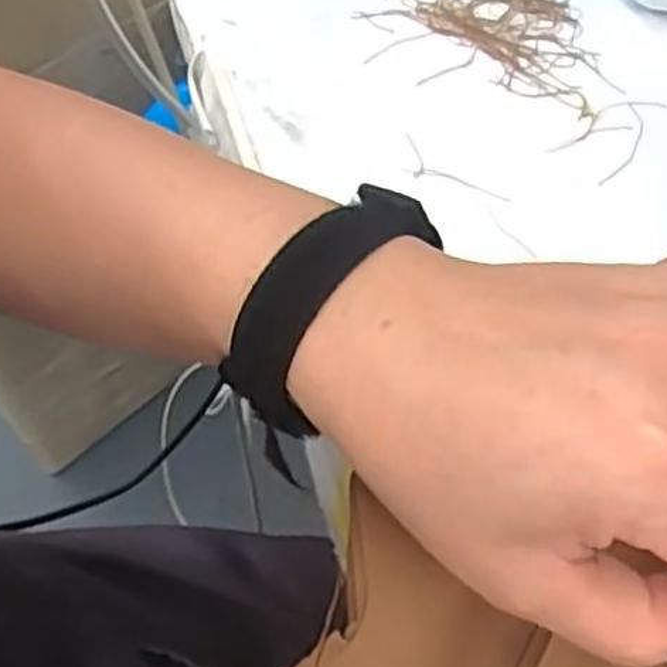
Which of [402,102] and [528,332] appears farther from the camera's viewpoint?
[402,102]

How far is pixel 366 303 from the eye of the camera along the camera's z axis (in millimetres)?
231

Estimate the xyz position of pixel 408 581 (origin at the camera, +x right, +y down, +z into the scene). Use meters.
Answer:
(0.023, 0.069, 0.274)

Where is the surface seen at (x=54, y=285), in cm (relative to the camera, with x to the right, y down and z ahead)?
(-8.7, -1.7, 29.6)

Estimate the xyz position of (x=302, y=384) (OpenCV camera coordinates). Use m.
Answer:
(-0.007, 0.012, 0.238)

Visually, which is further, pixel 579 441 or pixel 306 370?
pixel 306 370

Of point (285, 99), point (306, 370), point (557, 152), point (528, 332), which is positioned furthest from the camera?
point (285, 99)

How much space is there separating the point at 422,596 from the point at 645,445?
10.8 cm

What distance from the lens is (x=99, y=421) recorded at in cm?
125.7

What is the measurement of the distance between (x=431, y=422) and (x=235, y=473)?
26.04 inches

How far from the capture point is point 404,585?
0.274 m

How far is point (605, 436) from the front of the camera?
188mm

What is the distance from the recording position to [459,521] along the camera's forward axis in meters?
0.212

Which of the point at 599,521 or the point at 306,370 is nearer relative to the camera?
the point at 599,521

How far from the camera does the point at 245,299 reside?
0.247 metres

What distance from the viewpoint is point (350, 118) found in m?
0.497

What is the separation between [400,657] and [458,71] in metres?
0.340

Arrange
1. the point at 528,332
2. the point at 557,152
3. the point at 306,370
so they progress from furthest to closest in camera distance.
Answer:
the point at 557,152 > the point at 306,370 > the point at 528,332

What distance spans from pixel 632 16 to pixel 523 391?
407 mm

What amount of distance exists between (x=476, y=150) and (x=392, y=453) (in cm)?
29.3

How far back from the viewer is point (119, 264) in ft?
0.888

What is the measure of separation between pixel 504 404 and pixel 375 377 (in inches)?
1.33

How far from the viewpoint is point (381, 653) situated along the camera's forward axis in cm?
27.0
